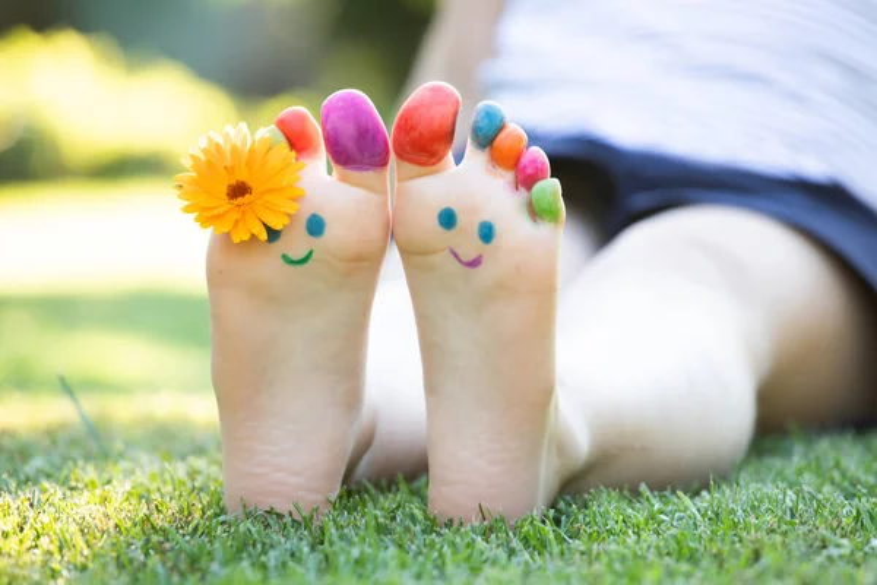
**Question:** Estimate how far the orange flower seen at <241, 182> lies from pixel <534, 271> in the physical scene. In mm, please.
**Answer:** 150 millimeters

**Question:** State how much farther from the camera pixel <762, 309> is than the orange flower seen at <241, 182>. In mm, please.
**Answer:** 168 millimeters

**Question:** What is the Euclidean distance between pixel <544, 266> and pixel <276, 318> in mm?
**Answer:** 136 millimeters

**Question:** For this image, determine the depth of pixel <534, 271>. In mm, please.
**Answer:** 753 millimeters

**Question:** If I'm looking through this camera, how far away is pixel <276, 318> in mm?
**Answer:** 771 millimeters

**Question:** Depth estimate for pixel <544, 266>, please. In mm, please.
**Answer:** 754 millimeters

